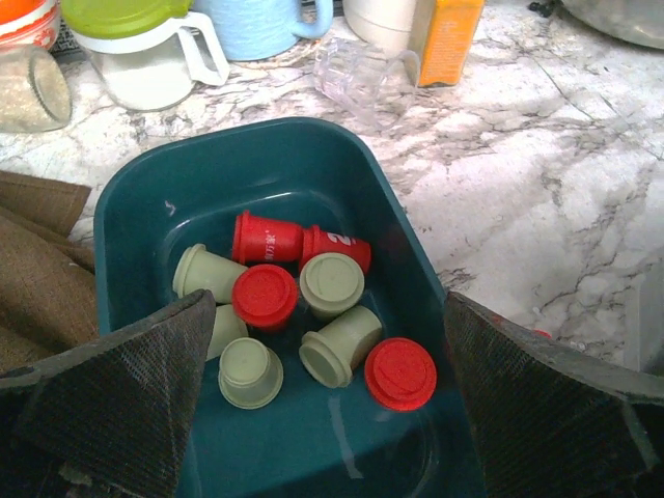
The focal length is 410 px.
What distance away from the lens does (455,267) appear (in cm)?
28.4

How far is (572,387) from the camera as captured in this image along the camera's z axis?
0.069 meters

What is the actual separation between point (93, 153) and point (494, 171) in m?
0.327

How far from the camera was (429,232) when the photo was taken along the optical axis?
29.7 cm

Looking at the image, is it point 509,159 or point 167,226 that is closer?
point 167,226

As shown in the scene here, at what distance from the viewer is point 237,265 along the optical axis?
0.249 metres

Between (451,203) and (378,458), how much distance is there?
0.612 ft

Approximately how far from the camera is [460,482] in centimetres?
19.0

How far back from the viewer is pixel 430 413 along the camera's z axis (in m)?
0.227

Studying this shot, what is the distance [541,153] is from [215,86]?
0.292 meters

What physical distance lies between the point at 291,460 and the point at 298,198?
0.565 feet

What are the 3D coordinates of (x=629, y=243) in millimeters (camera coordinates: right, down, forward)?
(219, -5, 296)

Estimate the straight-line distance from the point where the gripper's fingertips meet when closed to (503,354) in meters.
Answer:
0.071

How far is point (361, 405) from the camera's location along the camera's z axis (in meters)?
0.232

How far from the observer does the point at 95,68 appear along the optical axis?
325mm

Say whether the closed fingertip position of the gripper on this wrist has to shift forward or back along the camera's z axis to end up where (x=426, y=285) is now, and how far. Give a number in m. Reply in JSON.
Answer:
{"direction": "forward", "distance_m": 0.058}

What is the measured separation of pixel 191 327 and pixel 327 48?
282 millimetres

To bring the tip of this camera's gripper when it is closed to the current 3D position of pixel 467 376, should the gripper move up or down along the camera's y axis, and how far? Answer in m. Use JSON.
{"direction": "down", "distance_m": 0.021}

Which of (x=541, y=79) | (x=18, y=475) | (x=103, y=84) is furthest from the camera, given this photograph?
(x=541, y=79)

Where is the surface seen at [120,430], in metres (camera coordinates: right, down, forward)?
(-0.046, 0.039, 0.088)

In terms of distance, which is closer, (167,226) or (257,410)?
(257,410)

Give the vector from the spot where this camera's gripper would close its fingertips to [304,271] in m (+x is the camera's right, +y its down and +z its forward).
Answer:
(-0.009, -0.006, 0.081)

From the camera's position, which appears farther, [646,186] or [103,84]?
[103,84]

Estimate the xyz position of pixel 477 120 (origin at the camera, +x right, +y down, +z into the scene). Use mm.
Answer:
(128, -114, 355)

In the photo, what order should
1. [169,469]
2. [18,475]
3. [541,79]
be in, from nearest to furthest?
[18,475] → [169,469] → [541,79]

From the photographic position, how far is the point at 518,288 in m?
0.276

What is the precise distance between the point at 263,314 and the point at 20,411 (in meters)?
0.158
